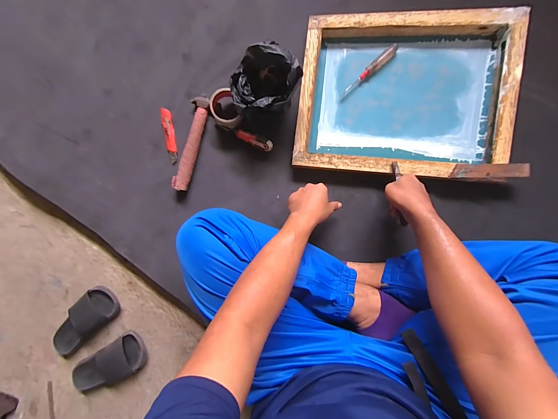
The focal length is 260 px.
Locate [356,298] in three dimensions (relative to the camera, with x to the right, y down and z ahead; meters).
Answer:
(0.163, 0.186, 0.537)

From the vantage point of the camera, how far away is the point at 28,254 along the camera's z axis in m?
0.85

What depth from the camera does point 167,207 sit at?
73.7 centimetres

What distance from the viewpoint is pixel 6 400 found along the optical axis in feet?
2.65

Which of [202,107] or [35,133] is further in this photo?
[35,133]

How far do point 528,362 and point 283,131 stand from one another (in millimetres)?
594

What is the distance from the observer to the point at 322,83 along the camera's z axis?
2.182 ft

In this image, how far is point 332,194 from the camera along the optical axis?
65.8 centimetres

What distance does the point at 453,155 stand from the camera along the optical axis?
603mm

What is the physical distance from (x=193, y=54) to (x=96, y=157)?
16.80 inches

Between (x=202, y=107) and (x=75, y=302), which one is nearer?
(x=202, y=107)

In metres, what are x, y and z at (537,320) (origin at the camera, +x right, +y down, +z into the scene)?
(0.407, 0.174, 0.402)

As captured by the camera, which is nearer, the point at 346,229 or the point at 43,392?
the point at 346,229

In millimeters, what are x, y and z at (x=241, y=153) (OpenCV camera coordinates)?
(-104, -153, 700)

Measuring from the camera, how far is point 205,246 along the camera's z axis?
0.48 meters

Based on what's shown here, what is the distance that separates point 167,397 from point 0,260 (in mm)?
979

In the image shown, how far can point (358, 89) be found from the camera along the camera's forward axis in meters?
0.65

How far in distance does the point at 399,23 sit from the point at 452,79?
7.11 inches

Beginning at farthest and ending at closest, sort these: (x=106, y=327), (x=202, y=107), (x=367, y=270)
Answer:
(x=106, y=327) > (x=202, y=107) > (x=367, y=270)

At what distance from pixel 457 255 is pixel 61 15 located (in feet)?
3.92

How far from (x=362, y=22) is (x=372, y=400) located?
76.2cm

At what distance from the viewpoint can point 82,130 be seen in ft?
2.59

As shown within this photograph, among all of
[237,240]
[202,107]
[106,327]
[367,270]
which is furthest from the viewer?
[106,327]
